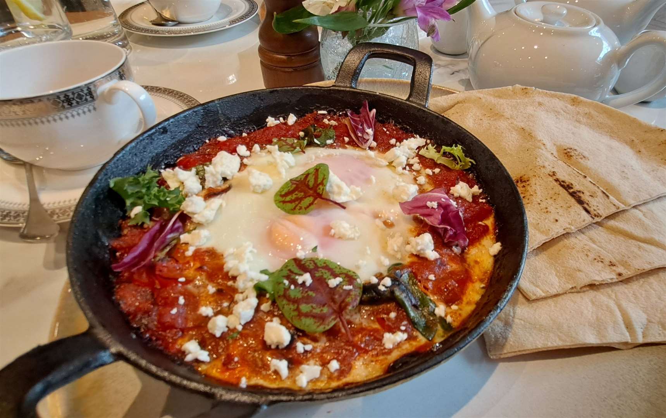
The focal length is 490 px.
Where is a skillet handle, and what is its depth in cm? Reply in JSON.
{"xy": [389, 53], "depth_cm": 31.2}
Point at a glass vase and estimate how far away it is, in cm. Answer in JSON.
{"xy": [369, 35], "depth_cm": 36.4}
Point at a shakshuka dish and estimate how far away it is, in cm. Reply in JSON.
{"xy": [304, 251], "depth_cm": 24.9}
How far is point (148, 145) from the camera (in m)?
0.28
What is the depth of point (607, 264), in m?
0.25
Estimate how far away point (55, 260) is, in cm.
27.7
